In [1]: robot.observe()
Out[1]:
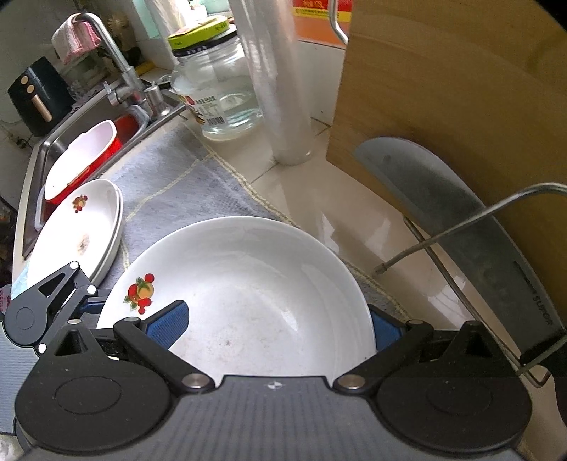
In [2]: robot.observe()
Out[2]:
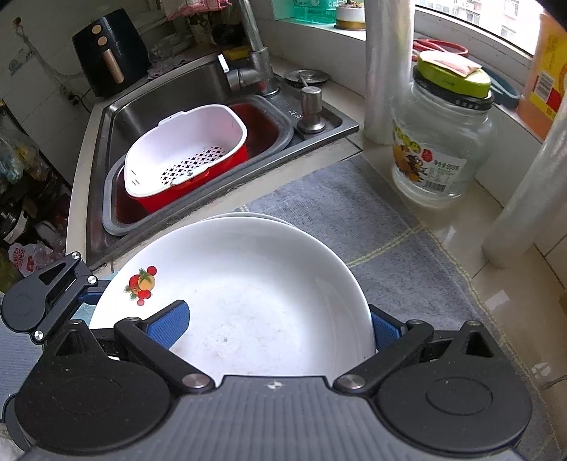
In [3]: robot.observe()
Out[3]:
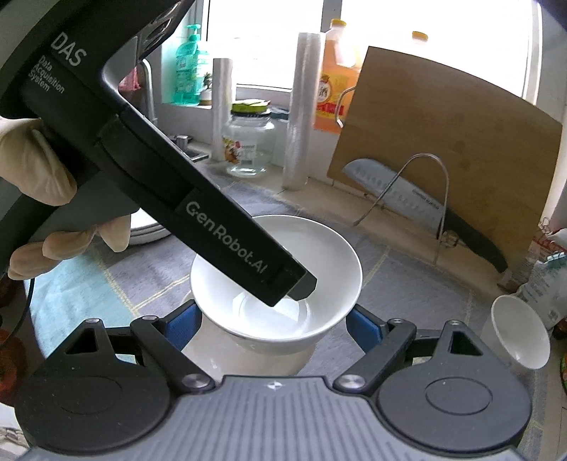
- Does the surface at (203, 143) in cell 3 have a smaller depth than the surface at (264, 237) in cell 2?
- No.
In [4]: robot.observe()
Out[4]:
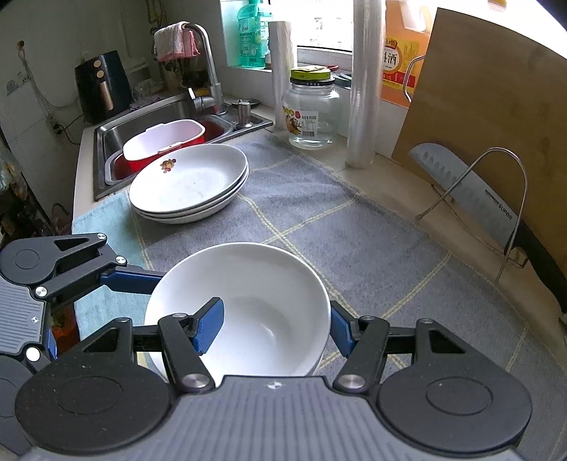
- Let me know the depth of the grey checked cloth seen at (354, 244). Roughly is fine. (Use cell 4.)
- 31 cm.
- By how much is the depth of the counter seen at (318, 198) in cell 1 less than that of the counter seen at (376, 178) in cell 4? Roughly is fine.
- 16 cm.
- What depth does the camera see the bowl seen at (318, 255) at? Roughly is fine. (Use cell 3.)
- 19 cm.
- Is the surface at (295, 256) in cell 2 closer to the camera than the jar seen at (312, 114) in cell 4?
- Yes.
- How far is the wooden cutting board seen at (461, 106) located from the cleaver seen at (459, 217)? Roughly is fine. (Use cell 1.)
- 6 cm.
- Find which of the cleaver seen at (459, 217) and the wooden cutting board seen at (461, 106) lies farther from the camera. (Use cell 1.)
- The cleaver.
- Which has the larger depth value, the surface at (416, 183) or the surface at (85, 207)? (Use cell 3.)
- The surface at (416, 183).
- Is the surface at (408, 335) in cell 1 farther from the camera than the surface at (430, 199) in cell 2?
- No.
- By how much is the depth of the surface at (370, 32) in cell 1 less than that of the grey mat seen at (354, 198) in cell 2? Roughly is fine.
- 17 cm.
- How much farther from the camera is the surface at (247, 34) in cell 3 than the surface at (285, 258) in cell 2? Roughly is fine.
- 47 cm.
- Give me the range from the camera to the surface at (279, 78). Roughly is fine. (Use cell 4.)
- 48 cm.
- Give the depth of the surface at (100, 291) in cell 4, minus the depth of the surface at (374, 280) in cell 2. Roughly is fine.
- 6 cm.
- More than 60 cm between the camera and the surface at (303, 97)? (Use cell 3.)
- No.
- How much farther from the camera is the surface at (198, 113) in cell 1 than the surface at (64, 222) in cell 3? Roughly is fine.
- 20 cm.
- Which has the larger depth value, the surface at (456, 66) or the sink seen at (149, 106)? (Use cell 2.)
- The sink seen at (149, 106).
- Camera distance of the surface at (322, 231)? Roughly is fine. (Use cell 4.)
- 33 cm.
